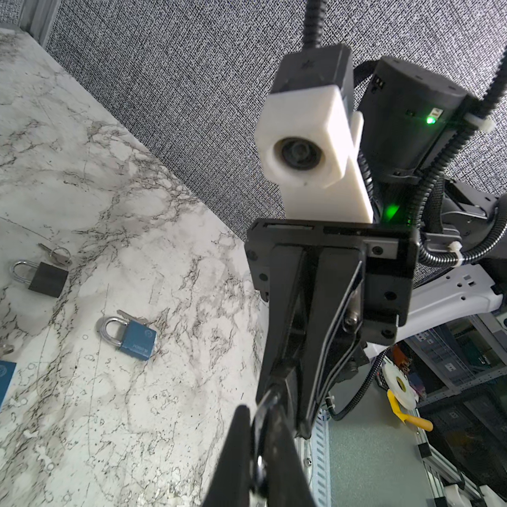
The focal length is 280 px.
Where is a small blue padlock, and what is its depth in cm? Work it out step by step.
Position in the image: (137, 340)
Edge pixels: (98, 320), (154, 344)
Span in pixels = √((154 − 98)² + (344 − 320)²) = 61 px
Physical span ≈ 6.9 cm
Distance = focal length × physical span ÷ span in pixels = 280 × 6.9 ÷ 61 = 31.7 cm
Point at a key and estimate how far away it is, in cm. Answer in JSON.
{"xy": [61, 256], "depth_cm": 33.8}
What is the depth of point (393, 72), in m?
0.17
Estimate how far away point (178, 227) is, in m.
0.53
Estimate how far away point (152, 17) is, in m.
0.55
